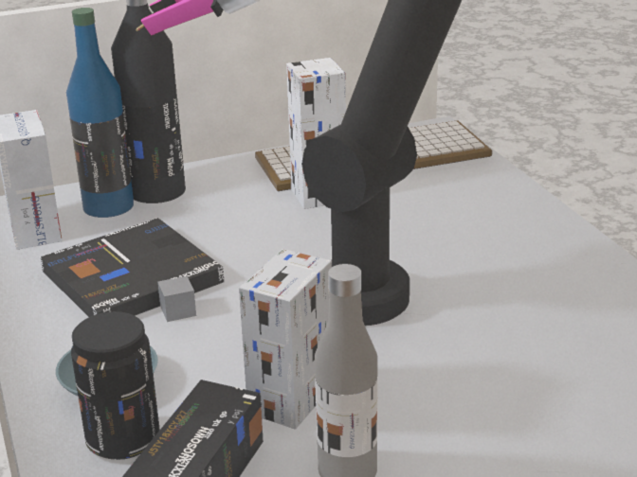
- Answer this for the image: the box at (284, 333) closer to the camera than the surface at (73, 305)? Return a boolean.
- true
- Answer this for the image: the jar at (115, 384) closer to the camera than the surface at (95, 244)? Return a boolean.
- true
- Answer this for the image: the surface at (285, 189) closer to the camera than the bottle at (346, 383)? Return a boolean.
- false
